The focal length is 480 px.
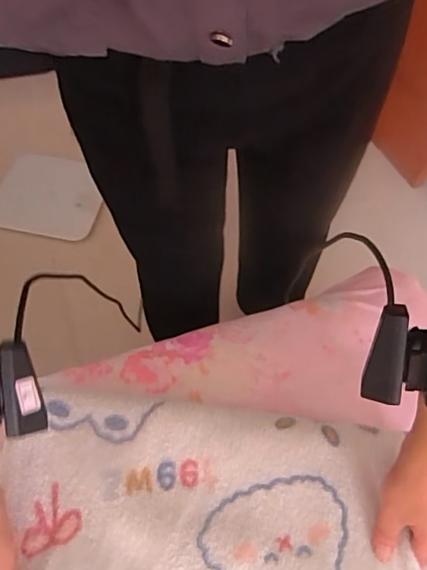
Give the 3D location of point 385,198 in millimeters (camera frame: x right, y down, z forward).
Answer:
(547, -260, 1576)

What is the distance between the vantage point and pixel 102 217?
1.329 meters

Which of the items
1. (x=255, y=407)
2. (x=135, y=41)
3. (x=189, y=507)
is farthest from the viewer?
(x=255, y=407)

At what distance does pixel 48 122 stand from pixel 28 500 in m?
1.095

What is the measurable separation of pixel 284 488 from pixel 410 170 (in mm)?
1281

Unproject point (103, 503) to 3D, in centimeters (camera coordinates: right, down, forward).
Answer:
(-10.1, 20.0, 41.6)

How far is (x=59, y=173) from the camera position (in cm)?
134.2

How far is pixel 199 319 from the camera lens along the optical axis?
82.4 centimetres

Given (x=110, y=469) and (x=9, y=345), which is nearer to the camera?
(x=9, y=345)

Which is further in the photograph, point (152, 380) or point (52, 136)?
point (52, 136)

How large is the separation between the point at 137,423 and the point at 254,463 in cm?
12.3

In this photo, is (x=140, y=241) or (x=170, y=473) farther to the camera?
(x=140, y=241)

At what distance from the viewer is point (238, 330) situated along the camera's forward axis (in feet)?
1.981

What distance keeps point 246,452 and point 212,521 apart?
0.235ft

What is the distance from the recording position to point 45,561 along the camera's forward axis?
38.9cm

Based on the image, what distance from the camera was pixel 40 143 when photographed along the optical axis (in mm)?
1301

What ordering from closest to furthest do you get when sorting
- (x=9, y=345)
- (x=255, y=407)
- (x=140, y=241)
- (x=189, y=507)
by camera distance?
(x=9, y=345)
(x=189, y=507)
(x=255, y=407)
(x=140, y=241)

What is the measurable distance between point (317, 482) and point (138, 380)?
0.241m

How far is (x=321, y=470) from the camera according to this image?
0.428m

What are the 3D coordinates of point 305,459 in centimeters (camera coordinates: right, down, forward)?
(8.8, 16.7, 43.5)

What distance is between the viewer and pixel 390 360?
0.335m

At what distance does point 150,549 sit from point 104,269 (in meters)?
0.971

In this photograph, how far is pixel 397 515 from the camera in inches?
14.13
